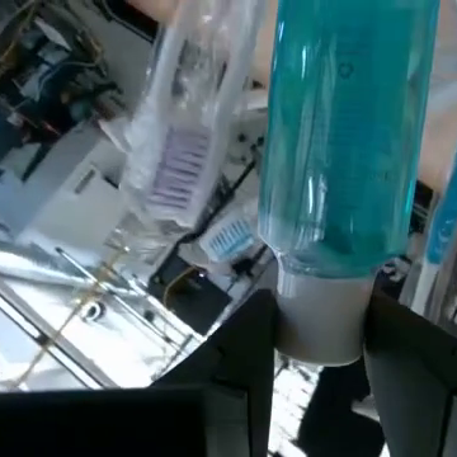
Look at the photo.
depth of the toothbrush near (x=451, y=208)
No need to be exact. Write numbers in words.

six inches

